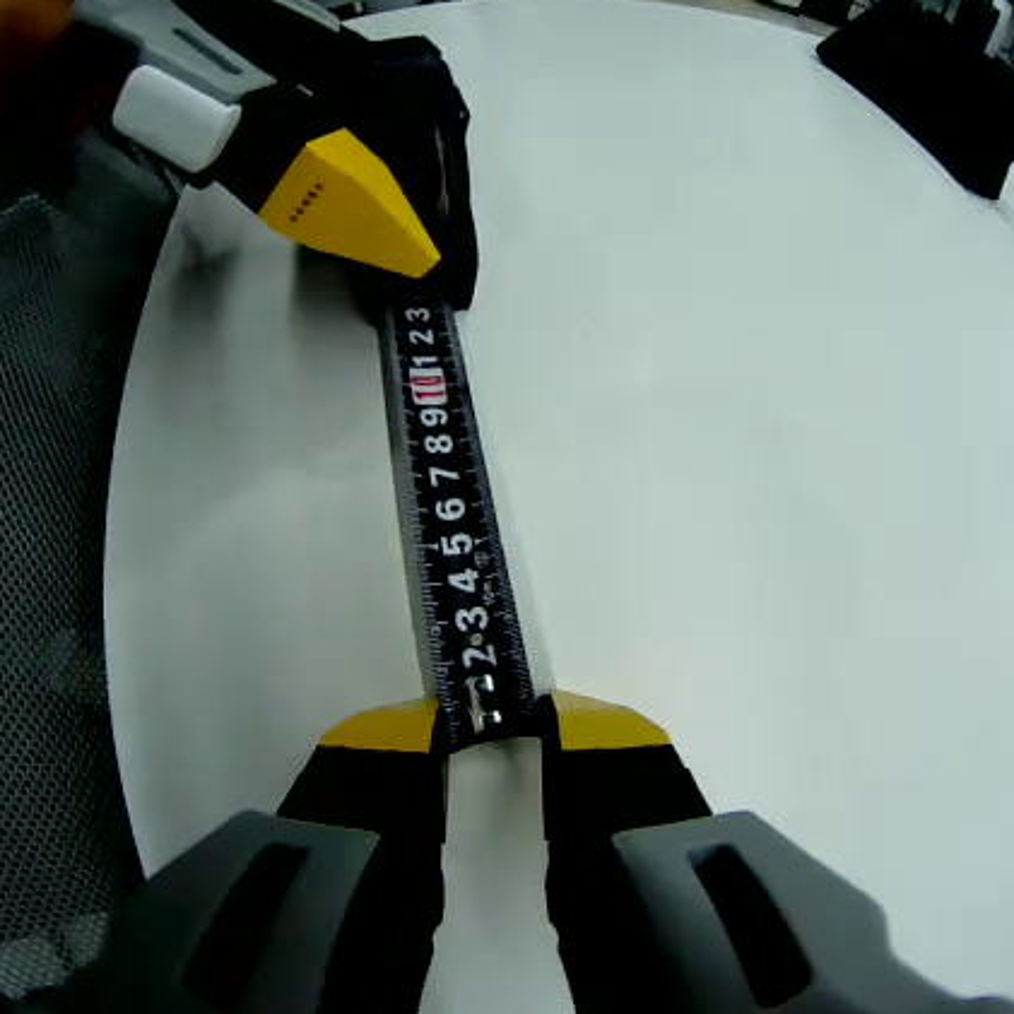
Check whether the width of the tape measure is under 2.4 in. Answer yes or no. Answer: Yes
